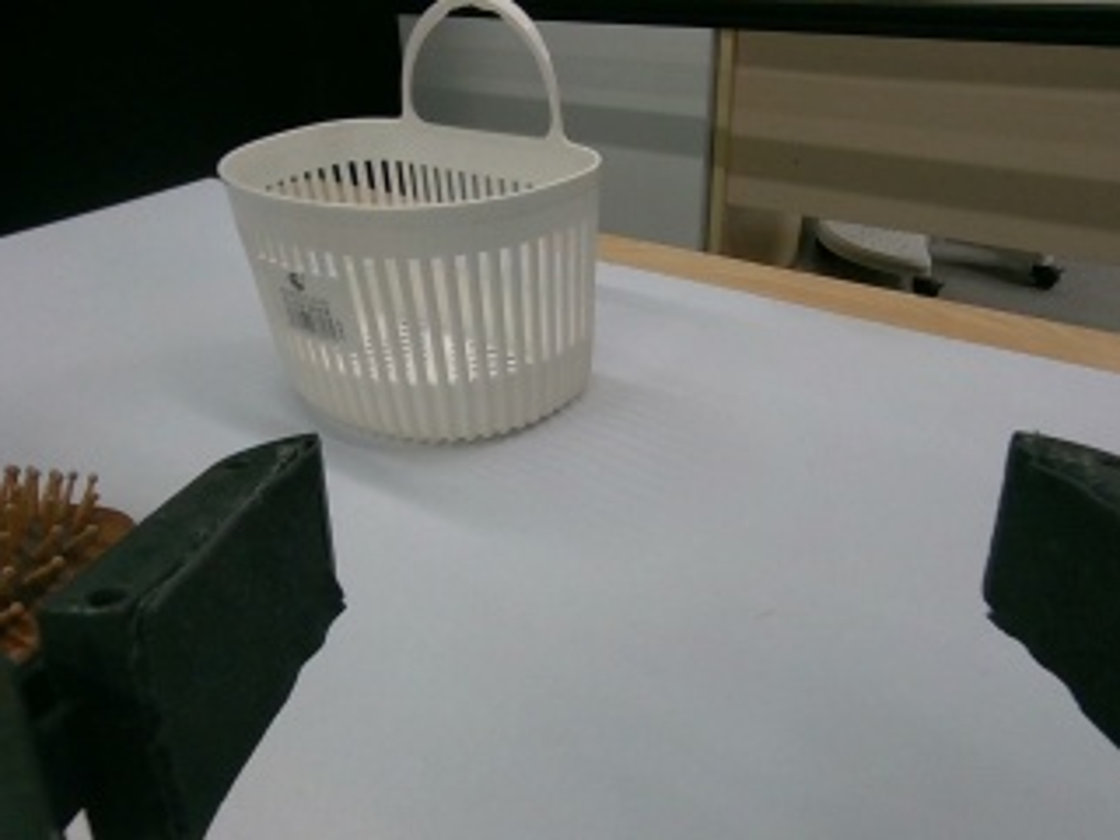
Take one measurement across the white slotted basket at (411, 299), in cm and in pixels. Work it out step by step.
Physical size ≈ 14.6 cm
Edge pixels: (268, 316), (600, 159)
Size in pixels = √((600 − 268)² + (316 − 159)²) = 367 px
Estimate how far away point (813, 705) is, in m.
0.202
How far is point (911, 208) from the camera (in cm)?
136.0
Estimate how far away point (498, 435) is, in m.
0.313
